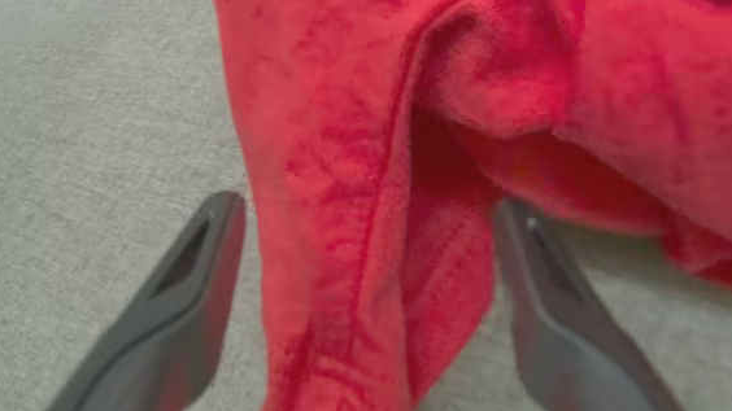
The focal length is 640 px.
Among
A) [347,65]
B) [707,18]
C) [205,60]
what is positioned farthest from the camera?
[205,60]

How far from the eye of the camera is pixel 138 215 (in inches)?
7.84

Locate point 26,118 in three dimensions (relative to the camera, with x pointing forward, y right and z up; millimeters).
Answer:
(255, -137, 35)

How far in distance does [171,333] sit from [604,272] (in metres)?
0.094

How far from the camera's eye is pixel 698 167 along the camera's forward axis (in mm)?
91

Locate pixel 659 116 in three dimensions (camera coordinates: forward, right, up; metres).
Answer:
(0.090, 0.042, 0.013)

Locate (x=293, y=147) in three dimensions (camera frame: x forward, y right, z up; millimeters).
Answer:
(114, -13, 11)

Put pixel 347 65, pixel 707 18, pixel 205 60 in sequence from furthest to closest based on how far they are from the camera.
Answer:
pixel 205 60 → pixel 347 65 → pixel 707 18

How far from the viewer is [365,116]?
4.17 inches

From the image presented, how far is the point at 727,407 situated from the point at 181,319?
0.098m

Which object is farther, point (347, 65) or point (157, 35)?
point (157, 35)

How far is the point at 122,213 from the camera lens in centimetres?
20.2

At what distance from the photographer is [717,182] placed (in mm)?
91

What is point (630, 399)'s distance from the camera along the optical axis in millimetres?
69

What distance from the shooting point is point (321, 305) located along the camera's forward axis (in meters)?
0.117

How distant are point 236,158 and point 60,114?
0.095 meters

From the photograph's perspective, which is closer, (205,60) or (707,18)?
(707,18)

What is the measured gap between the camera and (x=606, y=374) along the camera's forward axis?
72 mm

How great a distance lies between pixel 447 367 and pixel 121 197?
0.408 ft

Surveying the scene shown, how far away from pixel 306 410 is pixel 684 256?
0.252 feet

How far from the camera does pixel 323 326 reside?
0.117m

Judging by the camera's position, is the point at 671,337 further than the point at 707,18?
Yes
